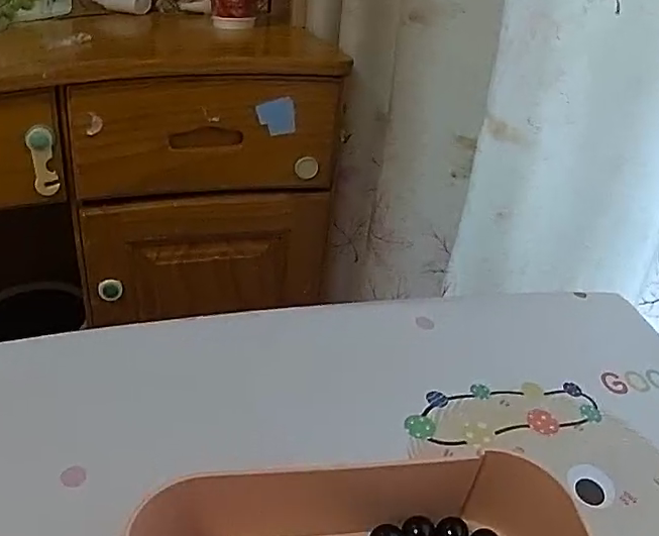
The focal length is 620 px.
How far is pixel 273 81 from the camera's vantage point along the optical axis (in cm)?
73.5

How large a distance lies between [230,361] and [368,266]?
17.93 inches

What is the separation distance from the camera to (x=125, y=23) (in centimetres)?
91.5

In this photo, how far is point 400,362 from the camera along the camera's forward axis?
1.188ft

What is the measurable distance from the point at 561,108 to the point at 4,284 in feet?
3.381

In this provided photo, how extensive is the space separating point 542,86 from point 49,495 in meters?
0.434

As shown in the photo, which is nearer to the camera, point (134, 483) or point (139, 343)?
point (134, 483)

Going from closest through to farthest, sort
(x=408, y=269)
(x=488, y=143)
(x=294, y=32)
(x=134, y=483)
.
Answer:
(x=134, y=483), (x=488, y=143), (x=408, y=269), (x=294, y=32)

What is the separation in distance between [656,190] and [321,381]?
312mm

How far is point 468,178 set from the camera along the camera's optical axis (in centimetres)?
58.3

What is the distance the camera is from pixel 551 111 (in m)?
0.461

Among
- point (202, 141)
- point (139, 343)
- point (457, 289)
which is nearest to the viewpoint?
point (139, 343)

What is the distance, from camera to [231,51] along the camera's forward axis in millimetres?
731

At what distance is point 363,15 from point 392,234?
0.952ft

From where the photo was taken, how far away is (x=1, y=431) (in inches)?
10.96

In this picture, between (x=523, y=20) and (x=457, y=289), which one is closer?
(x=523, y=20)

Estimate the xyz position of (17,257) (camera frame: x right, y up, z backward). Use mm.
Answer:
(-570, 42, -1057)

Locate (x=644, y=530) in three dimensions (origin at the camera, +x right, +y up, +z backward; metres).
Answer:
(0.171, -0.125, -0.277)

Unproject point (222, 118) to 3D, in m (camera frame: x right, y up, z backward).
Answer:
(-0.124, 0.186, -0.740)

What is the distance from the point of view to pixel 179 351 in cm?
34.6

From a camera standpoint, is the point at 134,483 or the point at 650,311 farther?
the point at 650,311

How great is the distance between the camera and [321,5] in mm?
867

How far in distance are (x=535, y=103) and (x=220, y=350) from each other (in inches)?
12.09
